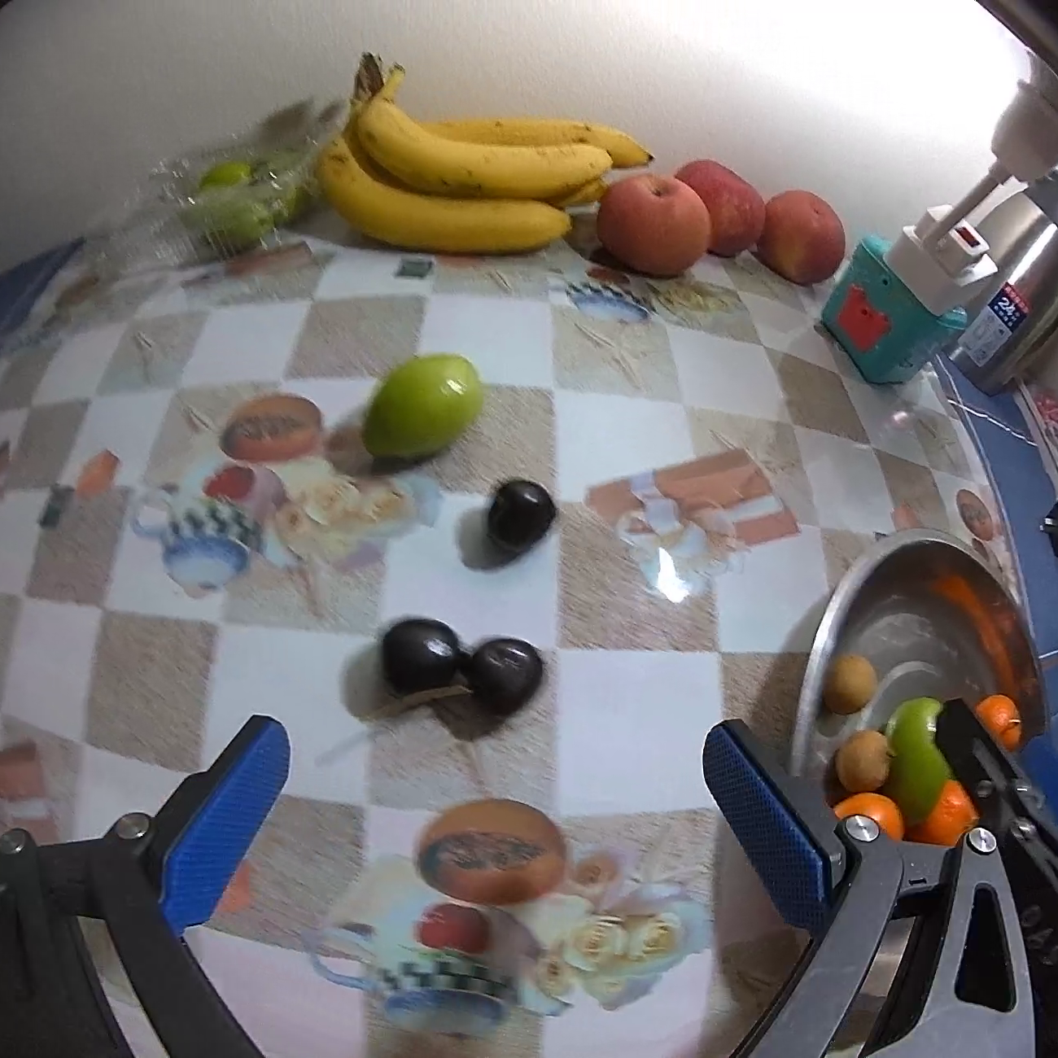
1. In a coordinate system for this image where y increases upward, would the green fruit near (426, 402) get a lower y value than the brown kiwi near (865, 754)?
no
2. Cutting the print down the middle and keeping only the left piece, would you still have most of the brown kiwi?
no
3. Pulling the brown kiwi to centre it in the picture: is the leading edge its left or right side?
left
